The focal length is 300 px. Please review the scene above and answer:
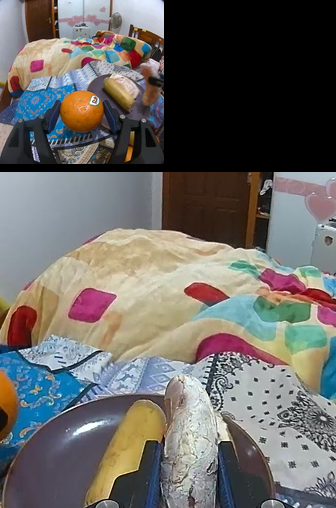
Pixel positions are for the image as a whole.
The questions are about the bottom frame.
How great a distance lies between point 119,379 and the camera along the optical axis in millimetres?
439

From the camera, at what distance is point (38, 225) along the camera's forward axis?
1.488m

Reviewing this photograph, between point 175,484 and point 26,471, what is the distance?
16.8 cm

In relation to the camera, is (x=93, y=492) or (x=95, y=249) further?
(x=95, y=249)

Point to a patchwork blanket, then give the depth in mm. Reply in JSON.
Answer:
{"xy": [291, 319], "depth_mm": 554}

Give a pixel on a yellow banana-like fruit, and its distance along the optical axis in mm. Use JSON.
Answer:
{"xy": [124, 452], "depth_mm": 187}

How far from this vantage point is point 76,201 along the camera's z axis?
1726 millimetres

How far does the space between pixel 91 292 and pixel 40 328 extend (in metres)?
0.153

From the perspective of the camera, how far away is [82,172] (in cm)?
168.3

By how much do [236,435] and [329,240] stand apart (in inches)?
60.51

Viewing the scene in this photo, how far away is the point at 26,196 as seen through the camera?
52.81 inches

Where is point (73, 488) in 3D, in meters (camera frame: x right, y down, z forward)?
(-0.073, 0.109, 0.198)

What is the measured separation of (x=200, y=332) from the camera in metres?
0.447

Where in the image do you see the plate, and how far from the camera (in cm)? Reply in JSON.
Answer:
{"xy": [49, 469], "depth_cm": 20.8}

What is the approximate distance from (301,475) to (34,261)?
1667mm

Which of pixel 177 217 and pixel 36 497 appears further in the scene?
pixel 177 217

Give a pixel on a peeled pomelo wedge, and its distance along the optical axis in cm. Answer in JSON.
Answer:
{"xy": [187, 479], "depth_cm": 8.5}

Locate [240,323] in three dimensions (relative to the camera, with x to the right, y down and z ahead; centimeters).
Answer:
(11.5, -2.8, 47.1)

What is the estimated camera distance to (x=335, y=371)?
0.431 meters

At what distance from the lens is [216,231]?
8.301 feet

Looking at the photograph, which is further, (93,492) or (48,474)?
(48,474)
